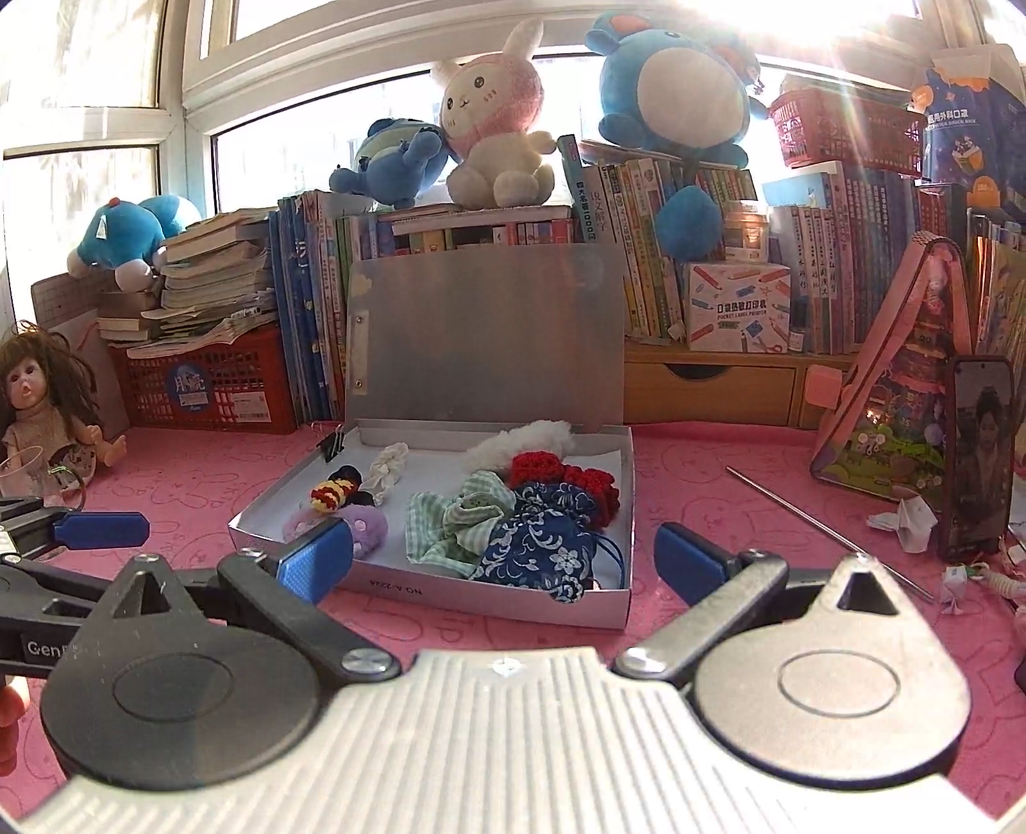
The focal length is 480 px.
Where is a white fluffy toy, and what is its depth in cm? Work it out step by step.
Position in the image: (543, 435)
Edge pixels: (464, 464), (571, 433)
Size in pixels = sqrt((571 - 464)^2 + (464 - 433)^2) = 111 px
True size: about 9.5 cm
Distance from the camera = focal length * true size / size in pixels = 480 * 9.5 / 111 = 41.1 cm
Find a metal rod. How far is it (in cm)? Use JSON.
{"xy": [846, 543], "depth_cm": 29.6}
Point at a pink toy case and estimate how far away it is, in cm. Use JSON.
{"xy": [882, 430], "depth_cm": 33.6}
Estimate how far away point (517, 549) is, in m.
0.29
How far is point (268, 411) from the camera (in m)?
0.57
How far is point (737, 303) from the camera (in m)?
0.46
